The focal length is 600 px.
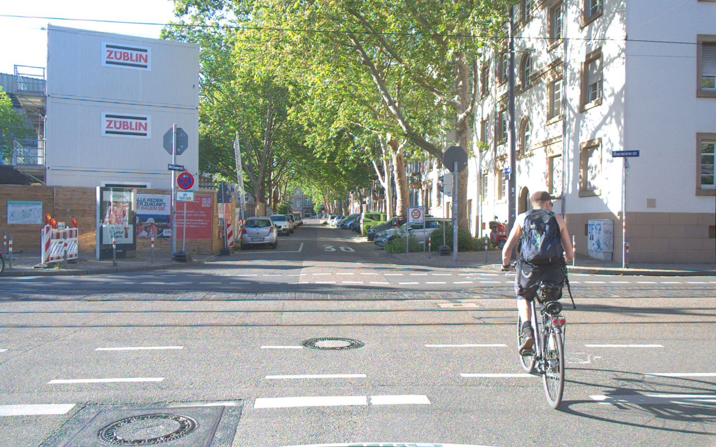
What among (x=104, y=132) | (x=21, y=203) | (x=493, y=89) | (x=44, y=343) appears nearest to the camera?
(x=44, y=343)

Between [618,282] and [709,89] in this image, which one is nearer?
[618,282]

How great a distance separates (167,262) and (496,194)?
20.6 m

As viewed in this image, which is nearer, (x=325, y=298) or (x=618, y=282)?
(x=325, y=298)

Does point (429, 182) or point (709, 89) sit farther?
point (429, 182)

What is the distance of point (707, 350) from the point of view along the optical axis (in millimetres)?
7221

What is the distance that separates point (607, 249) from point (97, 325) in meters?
17.4

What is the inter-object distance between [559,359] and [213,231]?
21.2 m

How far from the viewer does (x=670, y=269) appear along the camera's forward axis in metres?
18.4

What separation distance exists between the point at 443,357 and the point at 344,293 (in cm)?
629

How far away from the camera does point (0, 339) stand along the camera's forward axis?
768cm

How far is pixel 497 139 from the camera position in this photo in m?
34.4

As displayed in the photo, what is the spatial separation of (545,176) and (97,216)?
19249 millimetres

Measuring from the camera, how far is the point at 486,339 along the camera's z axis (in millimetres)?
7796

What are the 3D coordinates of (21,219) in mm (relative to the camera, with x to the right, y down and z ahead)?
(-13225, 5, 23225)

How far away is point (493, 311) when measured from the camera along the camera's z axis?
33.9 feet

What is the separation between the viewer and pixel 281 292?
42.5ft

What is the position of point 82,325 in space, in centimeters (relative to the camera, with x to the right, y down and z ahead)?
(-405, 145, 866)

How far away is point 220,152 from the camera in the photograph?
69352 millimetres

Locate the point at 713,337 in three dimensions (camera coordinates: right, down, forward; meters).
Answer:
(4.66, 1.50, 8.02)

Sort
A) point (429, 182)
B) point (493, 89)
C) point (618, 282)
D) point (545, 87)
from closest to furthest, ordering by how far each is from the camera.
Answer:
point (618, 282)
point (545, 87)
point (493, 89)
point (429, 182)

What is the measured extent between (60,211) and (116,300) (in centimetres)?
1400

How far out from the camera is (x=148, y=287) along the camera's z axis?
13.7 m
